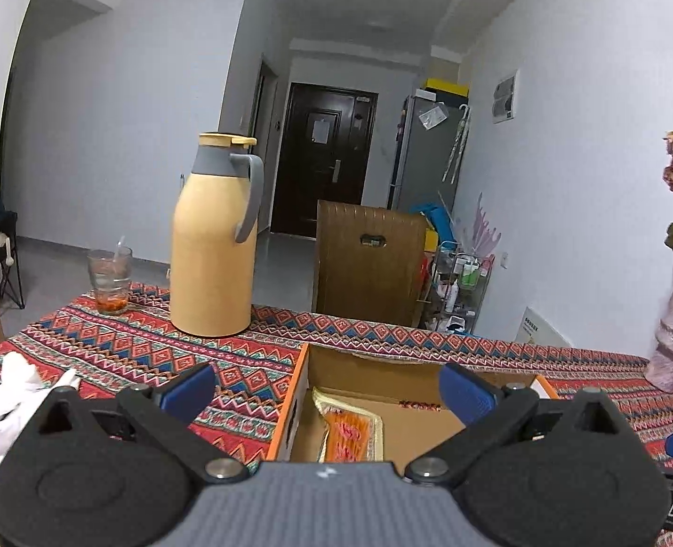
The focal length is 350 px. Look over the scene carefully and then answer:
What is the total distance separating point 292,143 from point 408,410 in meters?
4.571

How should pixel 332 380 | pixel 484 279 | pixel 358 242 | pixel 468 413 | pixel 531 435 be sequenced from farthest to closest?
pixel 484 279 → pixel 358 242 → pixel 332 380 → pixel 468 413 → pixel 531 435

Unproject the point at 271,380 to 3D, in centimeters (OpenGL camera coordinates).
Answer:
(-8.4, -13.9, -43.8)

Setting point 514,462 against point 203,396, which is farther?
point 203,396

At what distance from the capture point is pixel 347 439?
32.7 centimetres

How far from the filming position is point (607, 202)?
0.983 metres

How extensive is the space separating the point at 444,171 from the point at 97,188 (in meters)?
3.059

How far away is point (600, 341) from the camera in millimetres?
942

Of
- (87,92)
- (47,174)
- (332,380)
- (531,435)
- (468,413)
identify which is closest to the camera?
(531,435)

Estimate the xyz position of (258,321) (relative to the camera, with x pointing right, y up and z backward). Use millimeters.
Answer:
(-136, -83, -601)

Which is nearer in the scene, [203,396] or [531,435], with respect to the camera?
[531,435]

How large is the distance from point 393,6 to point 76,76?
3000mm

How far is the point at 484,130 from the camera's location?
7.620 feet

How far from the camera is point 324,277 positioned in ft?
3.717

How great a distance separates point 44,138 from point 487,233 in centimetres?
394.6

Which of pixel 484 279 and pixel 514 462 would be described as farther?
pixel 484 279

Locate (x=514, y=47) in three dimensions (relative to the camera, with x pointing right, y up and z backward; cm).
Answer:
(119.1, 150.8, -176.7)

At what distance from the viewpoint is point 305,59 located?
4044 mm

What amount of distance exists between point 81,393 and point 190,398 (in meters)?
0.338

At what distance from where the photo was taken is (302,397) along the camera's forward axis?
38.1 cm

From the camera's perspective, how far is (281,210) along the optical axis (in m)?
4.745

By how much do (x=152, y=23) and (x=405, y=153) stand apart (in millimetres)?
2492

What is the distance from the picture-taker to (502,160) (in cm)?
197.9
